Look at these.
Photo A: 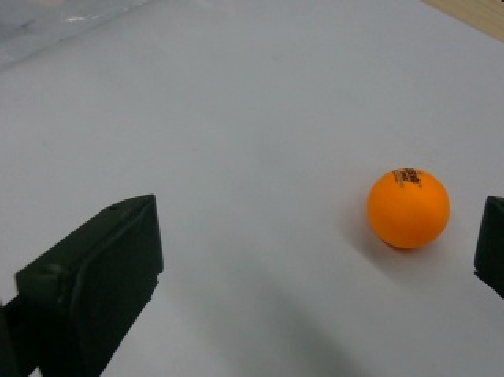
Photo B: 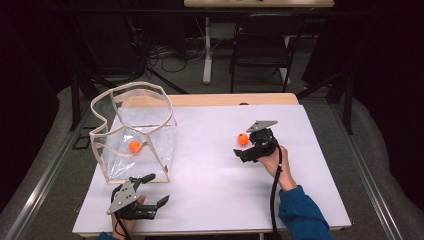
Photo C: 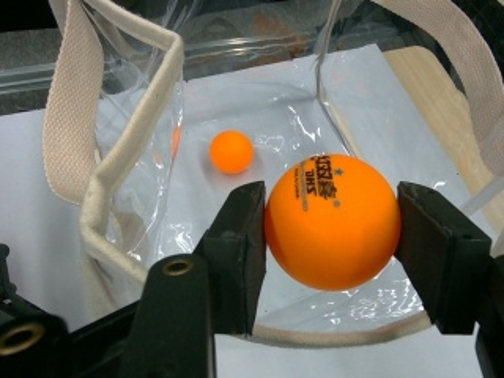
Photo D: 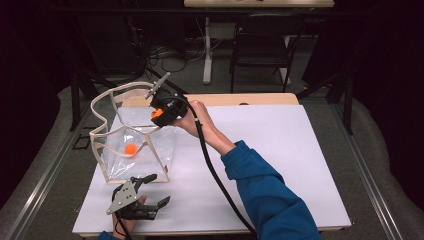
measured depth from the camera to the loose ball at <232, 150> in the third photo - 31 centimetres
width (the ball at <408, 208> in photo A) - 4 centimetres
